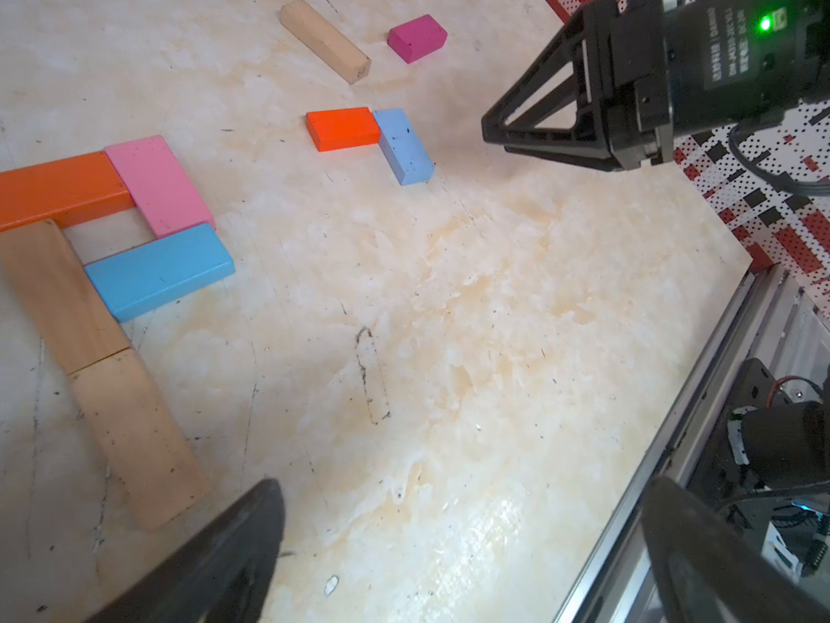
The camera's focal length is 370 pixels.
> Identify the one nearer the gripper fingertips: the orange block at x=38, y=192 or the blue block at x=158, y=274. Tell me briefly.
The blue block.
> How far in front of the tool tip does the pink block at x=158, y=186 sit along the gripper's pointing direction, ignoring sideways offset? Tell me briefly.
The pink block at x=158, y=186 is 15.0 centimeters ahead.
> How far left or right should I steer the arm to line up with the pink block at x=158, y=186? Tell me briefly.
Estimate: 17.3 centimeters to the left.
